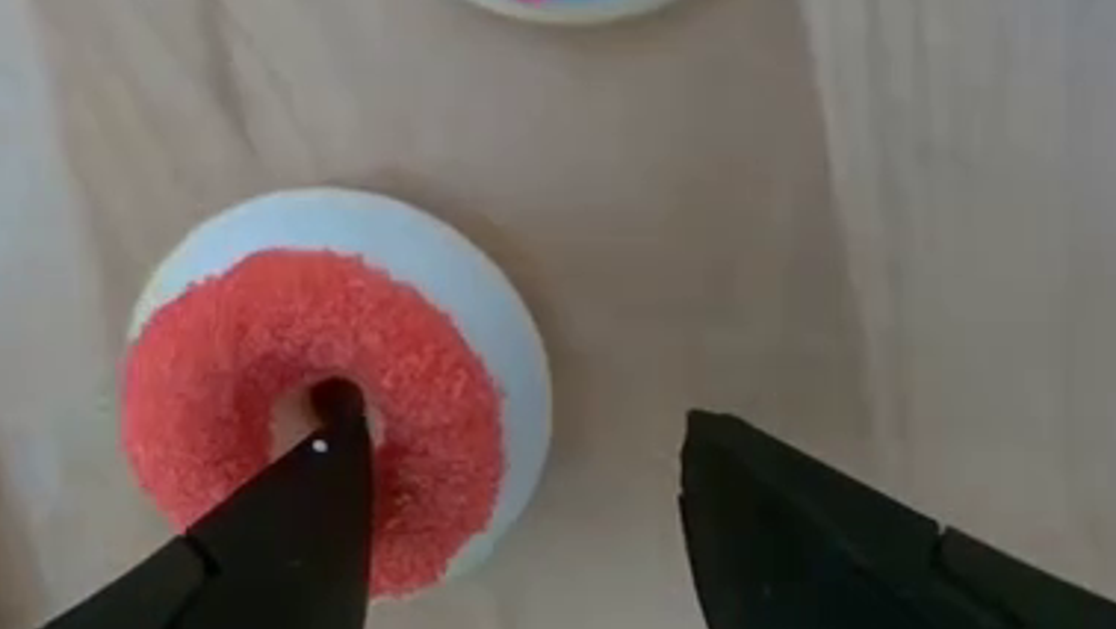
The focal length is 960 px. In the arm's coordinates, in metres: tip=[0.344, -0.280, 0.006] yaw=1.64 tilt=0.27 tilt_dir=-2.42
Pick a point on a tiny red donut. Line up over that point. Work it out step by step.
Tiny red donut: at (299, 320)
Where the gripper would land: (518, 438)
Error right in the picture ≈ -0.024 m
Error up in the picture ≈ 0.015 m
Picture right, in the arm's axes = (cos(yaw), sin(yaw)) = (cos(1.64), sin(1.64)) = (-0.069, 0.998)
Picture up, in the arm's axes = (-sin(yaw), cos(yaw)) = (-0.998, -0.069)
Move = error right · picture right + error up · picture up = -0.024 · (-0.069, 0.998) + 0.015 · (-0.998, -0.069) = (-0.013, -0.025) m
Target = tip + move = (0.344, -0.280) + (-0.013, -0.025) = (0.331, -0.305) m
Length of the move = √((-0.013)² + (-0.025)²) = 0.028 m
Already lined up (within 0.02 m)? 0.028 ≥ 0.02, so no
